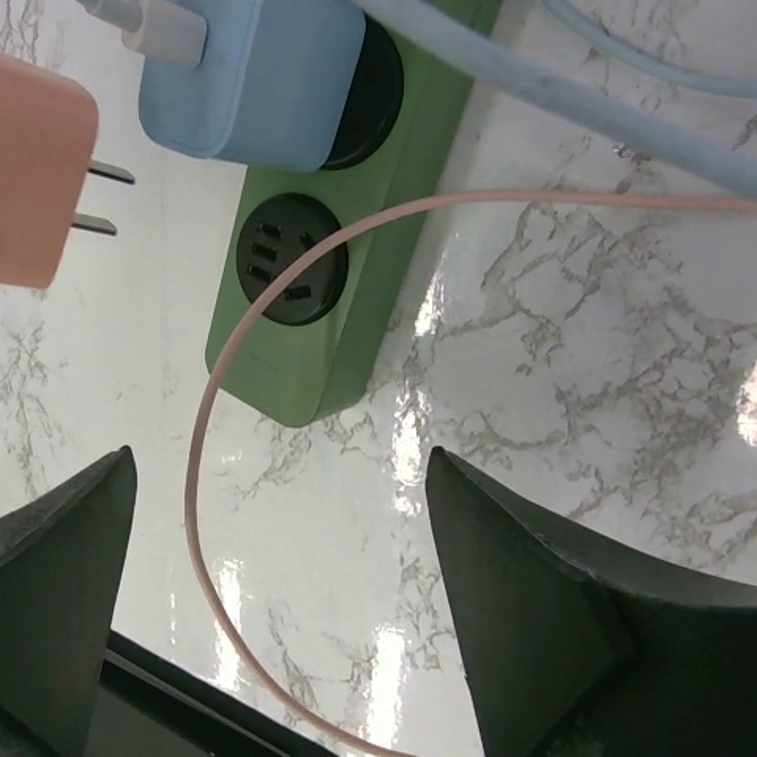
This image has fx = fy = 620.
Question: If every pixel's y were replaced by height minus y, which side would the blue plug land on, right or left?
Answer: left

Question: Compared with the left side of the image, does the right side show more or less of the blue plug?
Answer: less

